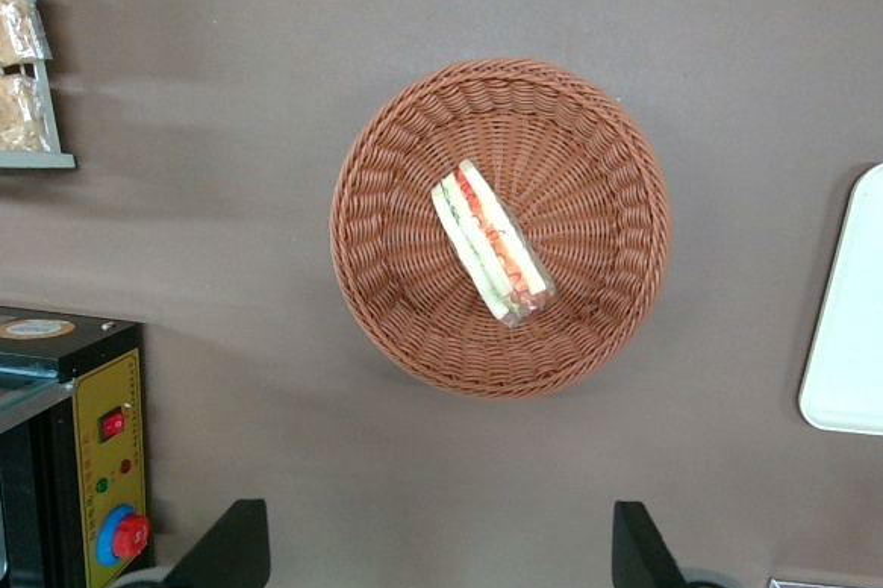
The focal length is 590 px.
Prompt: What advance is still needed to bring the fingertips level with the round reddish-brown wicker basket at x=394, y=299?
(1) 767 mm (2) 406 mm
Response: 2

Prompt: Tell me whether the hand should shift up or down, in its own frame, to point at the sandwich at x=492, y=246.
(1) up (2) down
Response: 1

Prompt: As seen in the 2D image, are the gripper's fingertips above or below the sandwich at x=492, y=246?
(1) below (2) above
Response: 1

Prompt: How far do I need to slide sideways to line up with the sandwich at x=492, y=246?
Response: 17 mm to the right

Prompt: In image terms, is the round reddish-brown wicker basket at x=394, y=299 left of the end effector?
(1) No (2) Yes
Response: 2

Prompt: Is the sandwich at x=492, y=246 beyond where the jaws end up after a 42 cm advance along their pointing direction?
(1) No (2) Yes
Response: 1

